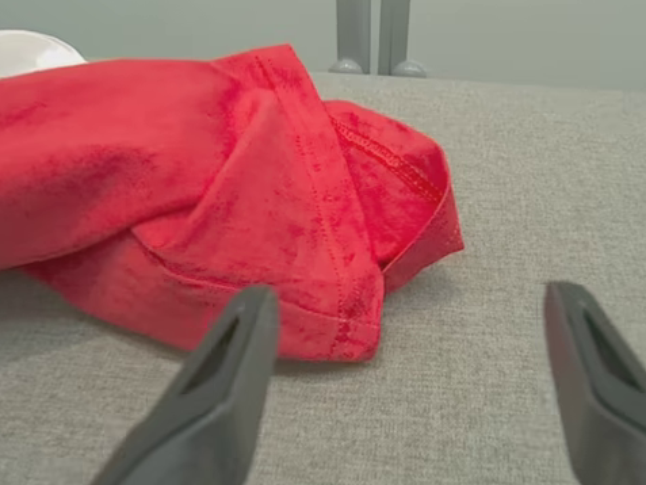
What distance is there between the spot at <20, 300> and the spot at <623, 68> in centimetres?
The distance is about 66.7 centimetres.
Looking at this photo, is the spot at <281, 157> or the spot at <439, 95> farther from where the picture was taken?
I think the spot at <439, 95>.
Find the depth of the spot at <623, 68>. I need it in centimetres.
The camera is 70.4 centimetres from the spot at <623, 68>.
